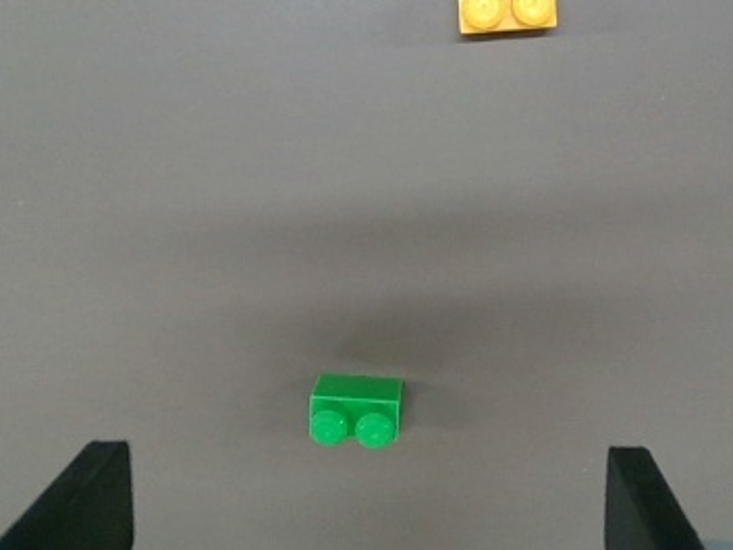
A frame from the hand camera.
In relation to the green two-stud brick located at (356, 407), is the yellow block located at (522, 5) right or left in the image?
Right.
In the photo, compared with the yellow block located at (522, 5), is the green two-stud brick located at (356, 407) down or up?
Down.
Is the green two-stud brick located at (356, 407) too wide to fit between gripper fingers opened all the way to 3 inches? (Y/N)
N.
